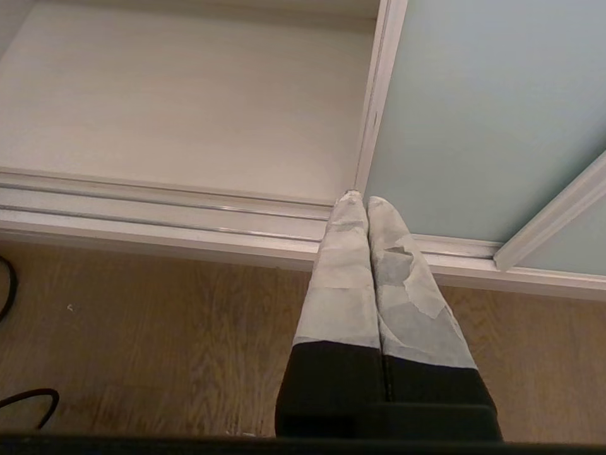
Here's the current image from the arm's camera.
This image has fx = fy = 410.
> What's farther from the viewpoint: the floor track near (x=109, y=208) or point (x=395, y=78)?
floor track near (x=109, y=208)
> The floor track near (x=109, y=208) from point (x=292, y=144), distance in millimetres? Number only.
331
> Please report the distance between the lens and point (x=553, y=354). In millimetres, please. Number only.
711
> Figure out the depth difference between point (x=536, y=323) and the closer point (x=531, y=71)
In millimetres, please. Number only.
367
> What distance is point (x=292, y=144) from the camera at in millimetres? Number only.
748
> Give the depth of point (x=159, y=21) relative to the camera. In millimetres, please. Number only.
859
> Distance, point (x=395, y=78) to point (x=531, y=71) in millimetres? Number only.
128
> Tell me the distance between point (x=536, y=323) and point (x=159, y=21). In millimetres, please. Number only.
963
